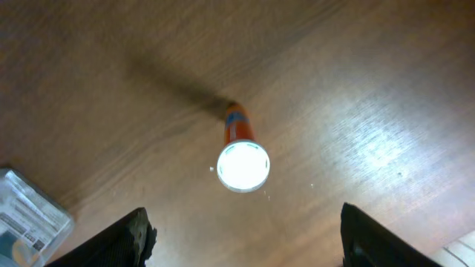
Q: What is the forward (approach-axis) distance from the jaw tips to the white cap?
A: approx. 61 millimeters
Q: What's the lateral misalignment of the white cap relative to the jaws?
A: right: 5 millimeters
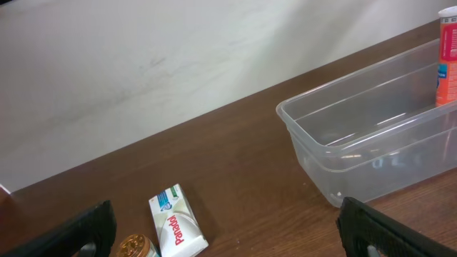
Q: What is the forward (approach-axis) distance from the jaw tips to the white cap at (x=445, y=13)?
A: approx. 259 millimeters
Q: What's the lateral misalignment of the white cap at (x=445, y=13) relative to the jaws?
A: right: 275 millimeters
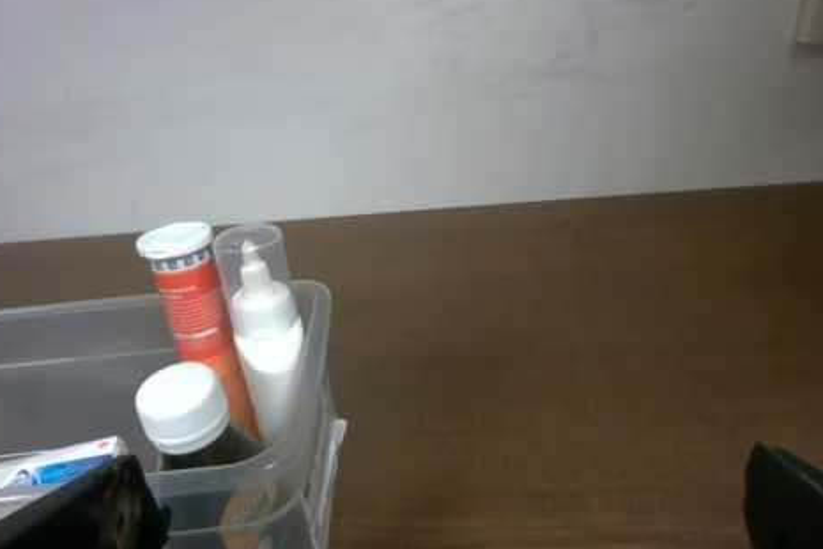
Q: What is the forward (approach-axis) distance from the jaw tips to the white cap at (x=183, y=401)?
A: approx. 102 millimeters
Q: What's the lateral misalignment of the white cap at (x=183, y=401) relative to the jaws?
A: left: 90 millimeters
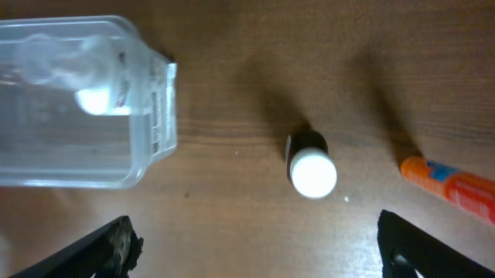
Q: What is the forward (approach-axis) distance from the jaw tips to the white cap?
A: approx. 69 millimeters
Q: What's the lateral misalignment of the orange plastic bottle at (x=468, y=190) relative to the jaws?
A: right: 152 millimeters
